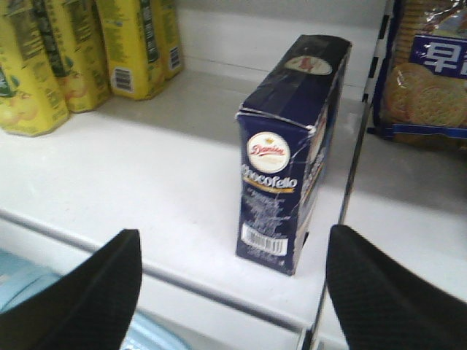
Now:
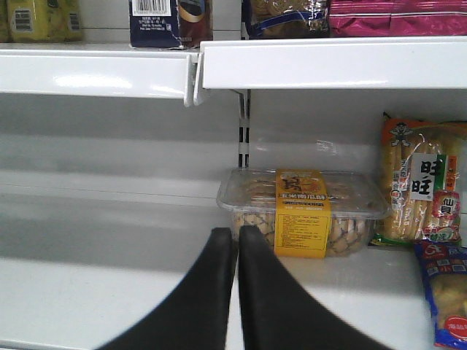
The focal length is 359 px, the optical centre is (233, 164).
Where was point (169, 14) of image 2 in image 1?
[280, 254]
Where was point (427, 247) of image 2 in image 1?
out of view
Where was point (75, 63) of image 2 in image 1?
[173, 299]
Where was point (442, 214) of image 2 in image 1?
out of view
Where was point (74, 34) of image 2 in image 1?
[175, 71]
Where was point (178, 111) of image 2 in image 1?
hidden
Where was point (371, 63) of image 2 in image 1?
out of view
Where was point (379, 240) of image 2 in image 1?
out of view
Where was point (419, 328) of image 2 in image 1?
out of view
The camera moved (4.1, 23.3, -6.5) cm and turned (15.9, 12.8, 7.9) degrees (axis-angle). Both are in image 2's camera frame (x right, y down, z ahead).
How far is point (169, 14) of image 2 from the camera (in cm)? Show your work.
Match in image 1: (280, 254)
Lens distortion: small
Without the rotation = (280, 254) rotated by (-15.9, -12.8, -7.9) degrees = (221, 367)
Parallax in y = 367 - 14 = 353 px
Pixels from centre = 367 - 164 = 203 px
Depth = (focal length · move down - pixels from centre · move ahead) / parallax = (359 · 23.3 - 203 · (-6.5)) / 353 = (8364.7 - (-1319.5)) / 353 = 9684.2 / 353 = 27.4 cm
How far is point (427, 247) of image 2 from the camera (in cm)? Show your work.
Match in image 1: out of view, so can't triangulate
Depth by eye ≈ 51.2 cm
